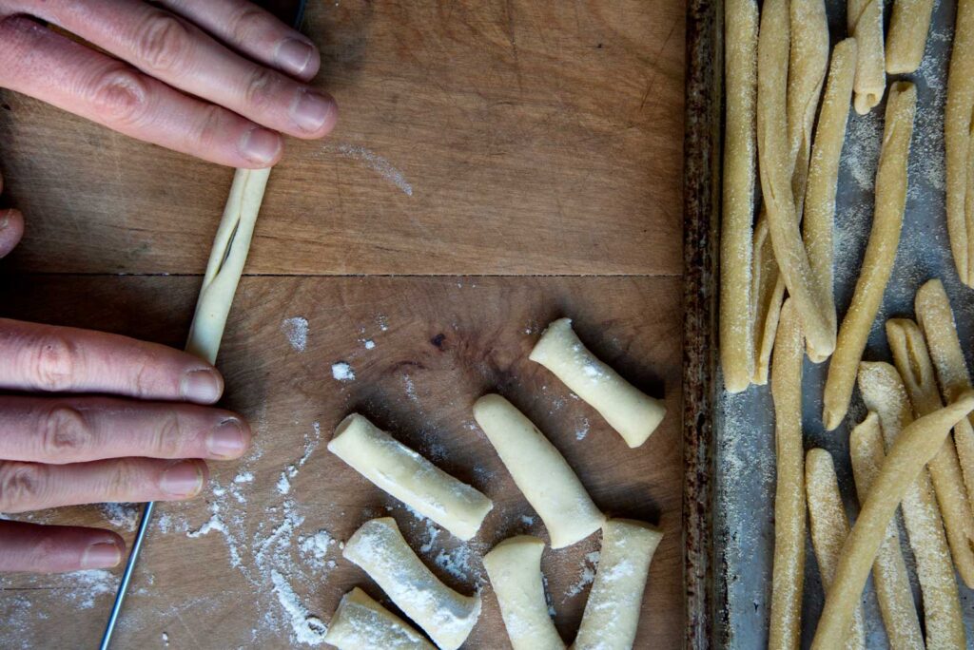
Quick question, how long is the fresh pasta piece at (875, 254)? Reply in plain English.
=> Along its longest axis, the fresh pasta piece at (875, 254) measures 11.3 cm.
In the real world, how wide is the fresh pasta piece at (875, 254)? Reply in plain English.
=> The fresh pasta piece at (875, 254) is approximately 1.0 cm in width.
